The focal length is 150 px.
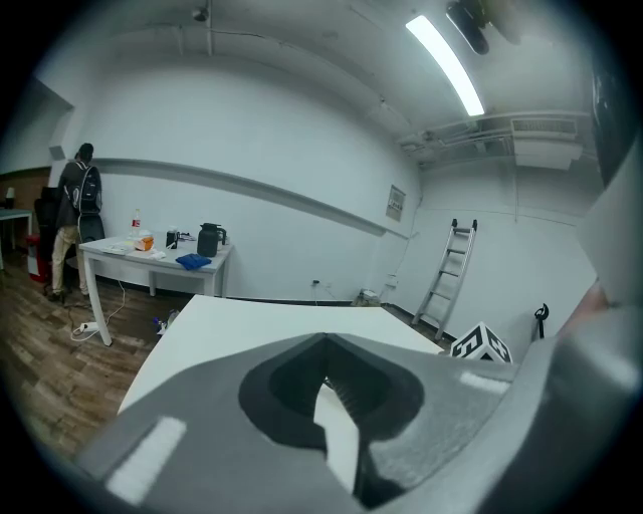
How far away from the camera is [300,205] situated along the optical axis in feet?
5.209

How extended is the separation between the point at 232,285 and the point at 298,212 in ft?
3.459

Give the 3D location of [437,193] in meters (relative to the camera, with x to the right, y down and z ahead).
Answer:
(1.916, -1.055, 2.065)

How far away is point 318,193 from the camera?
1.605 meters

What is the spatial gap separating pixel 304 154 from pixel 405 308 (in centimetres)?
265.0

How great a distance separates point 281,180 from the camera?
1.405 m

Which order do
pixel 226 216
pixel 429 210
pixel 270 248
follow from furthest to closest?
pixel 429 210, pixel 270 248, pixel 226 216

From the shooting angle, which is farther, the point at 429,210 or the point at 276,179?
the point at 429,210

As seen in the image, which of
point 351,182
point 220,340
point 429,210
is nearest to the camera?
point 220,340

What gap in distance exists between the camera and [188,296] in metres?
1.224

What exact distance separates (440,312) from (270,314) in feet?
7.650

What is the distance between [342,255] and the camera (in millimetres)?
1958

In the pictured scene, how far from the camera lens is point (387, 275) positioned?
243.1 centimetres

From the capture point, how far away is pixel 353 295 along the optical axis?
2.204 metres

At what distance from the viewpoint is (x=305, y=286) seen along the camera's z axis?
182.5cm

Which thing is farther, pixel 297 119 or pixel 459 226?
pixel 459 226

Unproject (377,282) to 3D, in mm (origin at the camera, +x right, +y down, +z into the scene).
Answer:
(891, 429, 2366)

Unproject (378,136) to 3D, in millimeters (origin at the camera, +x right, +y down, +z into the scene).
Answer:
(805, -1743, 1778)

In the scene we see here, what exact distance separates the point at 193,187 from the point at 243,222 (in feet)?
1.971

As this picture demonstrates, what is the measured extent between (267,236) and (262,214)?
0.230m

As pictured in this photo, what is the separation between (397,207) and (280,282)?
2.033 meters

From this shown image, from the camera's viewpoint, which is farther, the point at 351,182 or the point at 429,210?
the point at 429,210

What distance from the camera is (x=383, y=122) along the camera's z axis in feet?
5.471
